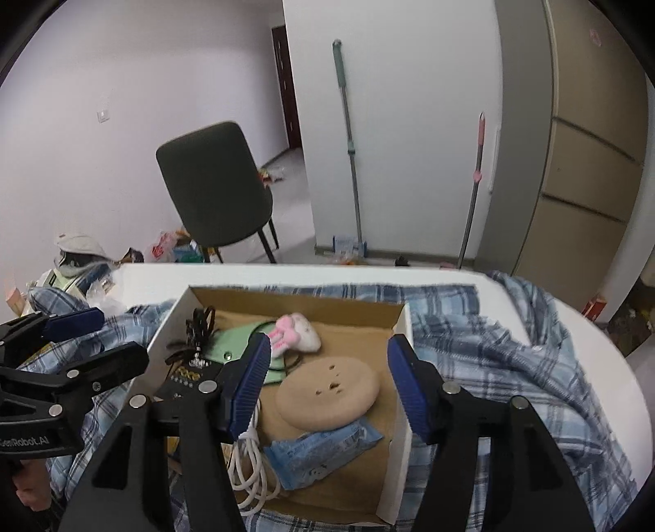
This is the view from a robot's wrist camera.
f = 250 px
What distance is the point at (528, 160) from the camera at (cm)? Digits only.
58.8
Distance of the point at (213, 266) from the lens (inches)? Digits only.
14.6
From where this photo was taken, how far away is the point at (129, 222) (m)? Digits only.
1.365
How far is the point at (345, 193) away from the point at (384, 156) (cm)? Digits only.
29.2
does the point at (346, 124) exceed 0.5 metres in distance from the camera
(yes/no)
Yes.
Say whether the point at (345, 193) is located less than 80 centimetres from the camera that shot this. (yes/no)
No.
